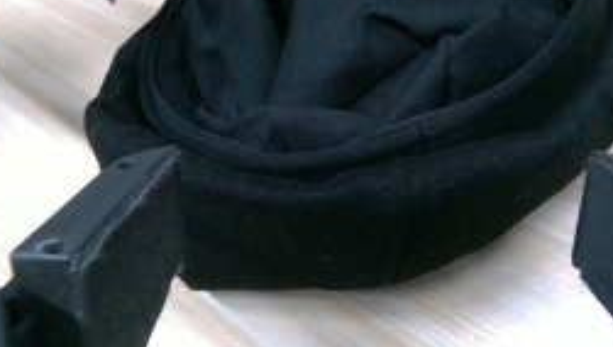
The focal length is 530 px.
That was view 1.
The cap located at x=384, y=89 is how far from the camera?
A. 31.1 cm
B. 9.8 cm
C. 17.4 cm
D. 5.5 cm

C

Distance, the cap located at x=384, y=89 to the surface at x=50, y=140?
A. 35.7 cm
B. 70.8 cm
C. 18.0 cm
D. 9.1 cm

C

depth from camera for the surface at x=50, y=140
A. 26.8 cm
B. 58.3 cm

A

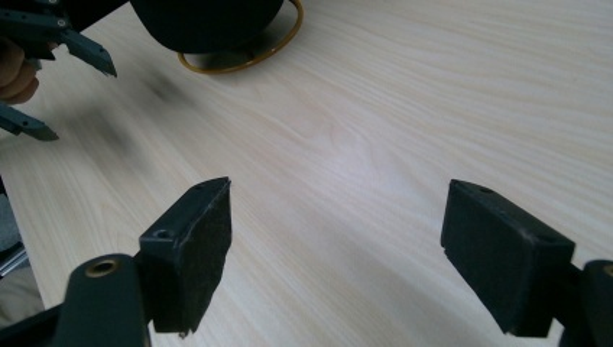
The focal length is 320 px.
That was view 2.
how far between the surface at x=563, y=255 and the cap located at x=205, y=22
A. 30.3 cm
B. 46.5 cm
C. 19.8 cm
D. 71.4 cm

A

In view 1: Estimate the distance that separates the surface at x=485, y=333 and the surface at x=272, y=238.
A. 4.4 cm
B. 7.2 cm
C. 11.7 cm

B

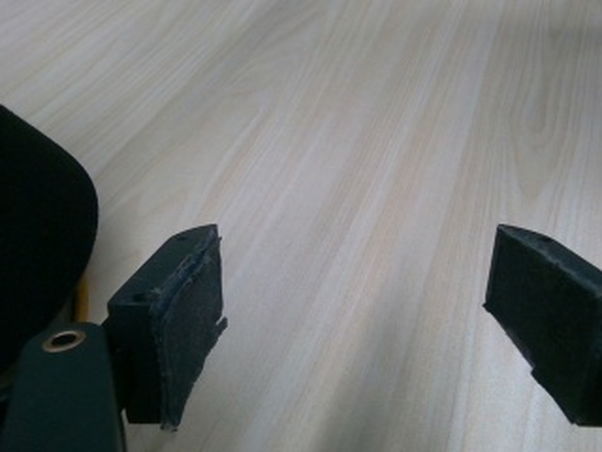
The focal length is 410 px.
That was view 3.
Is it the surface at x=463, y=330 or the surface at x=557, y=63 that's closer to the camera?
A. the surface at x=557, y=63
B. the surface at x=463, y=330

B

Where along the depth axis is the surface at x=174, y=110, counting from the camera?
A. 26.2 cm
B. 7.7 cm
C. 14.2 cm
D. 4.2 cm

A

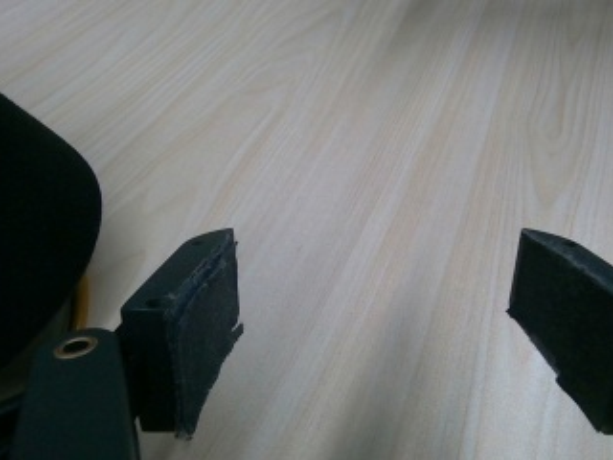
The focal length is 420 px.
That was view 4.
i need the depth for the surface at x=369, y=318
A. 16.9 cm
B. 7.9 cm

A

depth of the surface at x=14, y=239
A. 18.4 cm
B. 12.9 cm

B

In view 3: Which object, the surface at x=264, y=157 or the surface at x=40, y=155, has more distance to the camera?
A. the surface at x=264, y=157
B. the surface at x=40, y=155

A

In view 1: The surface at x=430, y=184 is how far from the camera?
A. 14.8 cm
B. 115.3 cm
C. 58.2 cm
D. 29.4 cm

A

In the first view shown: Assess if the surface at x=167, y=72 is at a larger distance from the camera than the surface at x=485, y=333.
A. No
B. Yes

B

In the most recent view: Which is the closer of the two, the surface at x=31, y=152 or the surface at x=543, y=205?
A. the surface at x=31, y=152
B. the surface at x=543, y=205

A

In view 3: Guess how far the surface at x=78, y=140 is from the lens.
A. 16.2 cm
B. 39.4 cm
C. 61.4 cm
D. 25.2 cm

D

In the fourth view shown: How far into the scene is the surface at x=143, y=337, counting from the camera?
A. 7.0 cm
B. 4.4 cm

A

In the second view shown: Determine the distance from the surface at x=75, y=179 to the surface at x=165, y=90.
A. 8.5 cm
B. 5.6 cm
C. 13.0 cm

C

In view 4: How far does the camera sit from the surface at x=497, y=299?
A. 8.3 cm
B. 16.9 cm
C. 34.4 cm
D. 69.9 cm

B

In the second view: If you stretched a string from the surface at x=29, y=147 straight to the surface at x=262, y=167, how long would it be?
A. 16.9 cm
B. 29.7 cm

B

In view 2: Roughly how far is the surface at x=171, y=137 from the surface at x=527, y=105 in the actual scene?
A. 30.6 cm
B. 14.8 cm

A

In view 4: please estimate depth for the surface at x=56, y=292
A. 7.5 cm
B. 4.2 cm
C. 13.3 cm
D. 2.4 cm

C

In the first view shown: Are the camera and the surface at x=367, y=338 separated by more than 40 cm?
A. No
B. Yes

A

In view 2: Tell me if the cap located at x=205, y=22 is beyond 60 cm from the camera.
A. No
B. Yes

A

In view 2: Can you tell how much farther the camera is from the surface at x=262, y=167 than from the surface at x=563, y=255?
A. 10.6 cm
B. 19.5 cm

B

